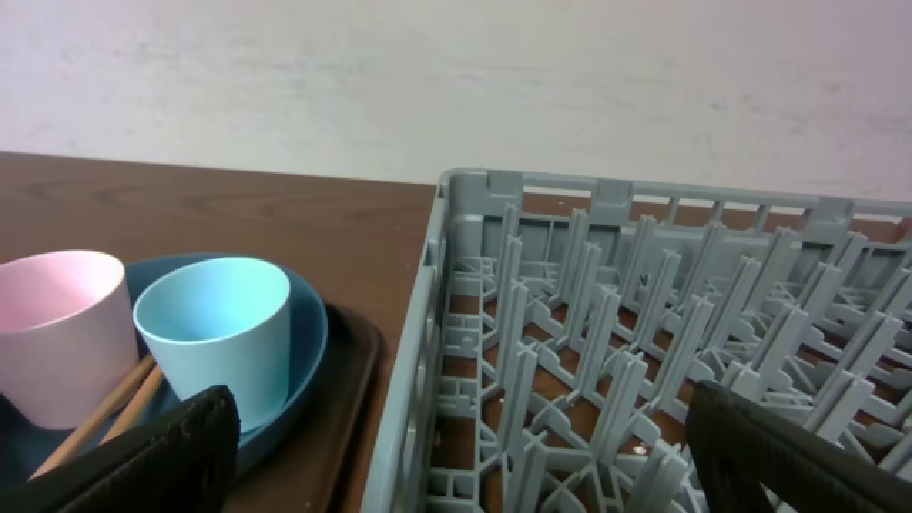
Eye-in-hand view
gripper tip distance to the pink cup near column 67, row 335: 9.1 inches
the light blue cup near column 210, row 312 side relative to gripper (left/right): Left
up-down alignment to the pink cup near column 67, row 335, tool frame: Down: 2.4 inches
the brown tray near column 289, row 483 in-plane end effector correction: Left: 3.4 inches, down: 5.6 inches
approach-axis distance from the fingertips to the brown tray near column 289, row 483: 4.0 inches
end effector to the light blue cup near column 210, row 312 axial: 6.5 inches
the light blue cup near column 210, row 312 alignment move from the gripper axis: Left: 5.8 inches, down: 3.0 inches
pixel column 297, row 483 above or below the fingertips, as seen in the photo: Below
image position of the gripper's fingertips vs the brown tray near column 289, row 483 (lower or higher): Higher
